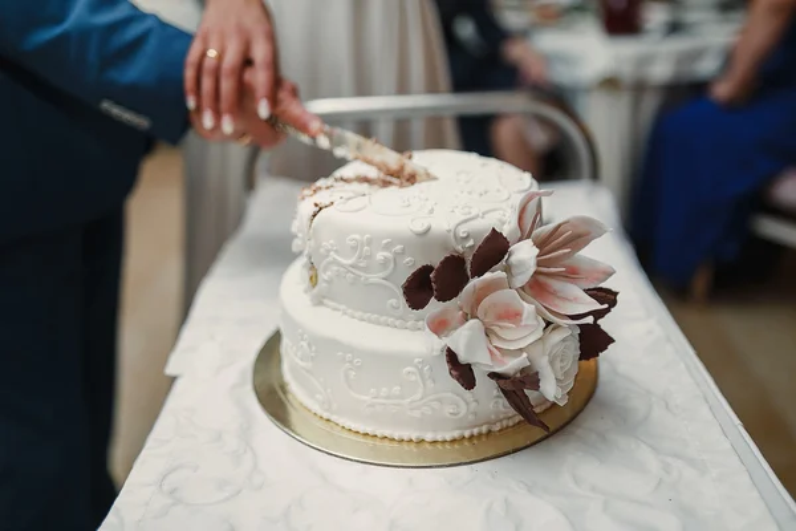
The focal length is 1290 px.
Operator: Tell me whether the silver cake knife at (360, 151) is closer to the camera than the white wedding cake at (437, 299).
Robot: Nope.
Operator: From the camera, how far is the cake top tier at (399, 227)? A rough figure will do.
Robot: Around 109 cm.
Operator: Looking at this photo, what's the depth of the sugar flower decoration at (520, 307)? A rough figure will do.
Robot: Around 104 cm.
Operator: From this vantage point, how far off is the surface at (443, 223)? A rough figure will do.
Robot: Around 108 cm.
